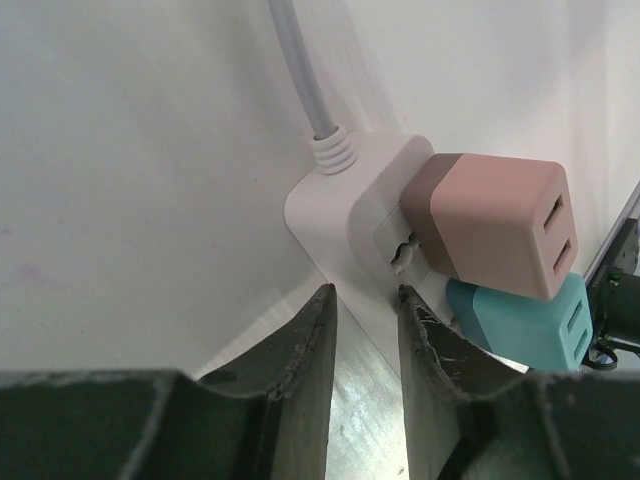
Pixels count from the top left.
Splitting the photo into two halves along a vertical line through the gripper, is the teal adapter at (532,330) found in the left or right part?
right
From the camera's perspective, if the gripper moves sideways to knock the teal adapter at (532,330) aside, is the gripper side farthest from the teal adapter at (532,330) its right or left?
left
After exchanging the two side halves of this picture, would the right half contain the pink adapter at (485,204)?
no
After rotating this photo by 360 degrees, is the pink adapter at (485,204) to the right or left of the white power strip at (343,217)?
right
